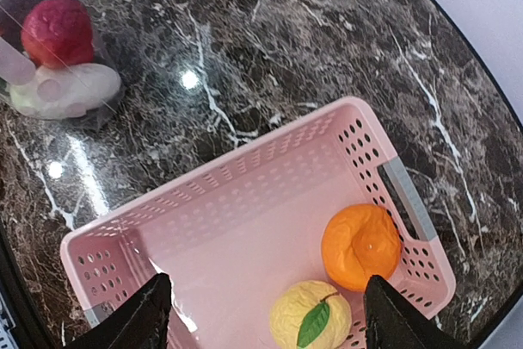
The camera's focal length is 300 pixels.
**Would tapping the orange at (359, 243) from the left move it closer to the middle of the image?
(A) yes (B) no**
B

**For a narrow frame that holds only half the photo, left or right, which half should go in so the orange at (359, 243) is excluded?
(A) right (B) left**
B

